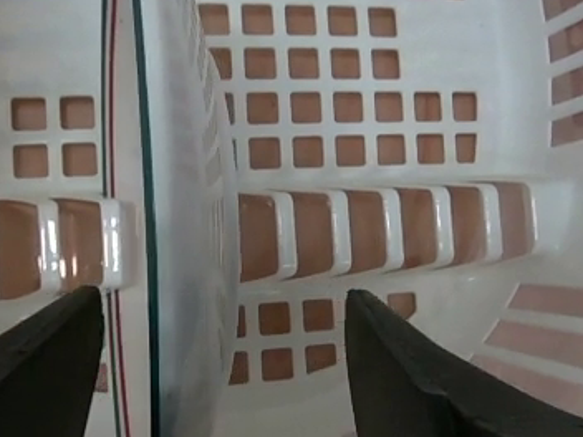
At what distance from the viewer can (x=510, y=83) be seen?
34.3 cm

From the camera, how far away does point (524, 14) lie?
0.338 m

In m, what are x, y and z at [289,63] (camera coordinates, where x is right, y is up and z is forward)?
(-0.002, 0.076, 0.320)

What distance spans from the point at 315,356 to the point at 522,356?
9.3 centimetres

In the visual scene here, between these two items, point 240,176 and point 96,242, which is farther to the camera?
point 240,176

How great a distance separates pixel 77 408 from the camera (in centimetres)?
12.8

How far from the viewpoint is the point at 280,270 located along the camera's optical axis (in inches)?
10.75

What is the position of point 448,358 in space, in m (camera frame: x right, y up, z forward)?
(0.024, -0.022, 0.103)

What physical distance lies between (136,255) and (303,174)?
0.096 meters

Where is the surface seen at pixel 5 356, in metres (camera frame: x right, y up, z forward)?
(-0.044, -0.021, 0.098)

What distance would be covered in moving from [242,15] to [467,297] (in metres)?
0.177

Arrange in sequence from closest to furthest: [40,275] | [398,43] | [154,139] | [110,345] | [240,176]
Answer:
[154,139] → [40,275] → [110,345] → [240,176] → [398,43]

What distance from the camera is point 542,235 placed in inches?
11.89

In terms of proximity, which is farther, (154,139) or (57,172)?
(57,172)

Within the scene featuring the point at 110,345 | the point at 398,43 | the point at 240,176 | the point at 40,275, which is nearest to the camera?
the point at 40,275

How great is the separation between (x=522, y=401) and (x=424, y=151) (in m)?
0.261

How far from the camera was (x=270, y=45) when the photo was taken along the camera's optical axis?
0.318 m

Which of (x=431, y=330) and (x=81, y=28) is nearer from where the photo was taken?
(x=81, y=28)

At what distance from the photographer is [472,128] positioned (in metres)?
0.344

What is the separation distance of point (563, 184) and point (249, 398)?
0.177 m

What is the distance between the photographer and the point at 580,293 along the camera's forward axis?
27.8 cm

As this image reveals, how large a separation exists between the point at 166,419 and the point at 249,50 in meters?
0.239

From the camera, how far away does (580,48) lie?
0.312 meters
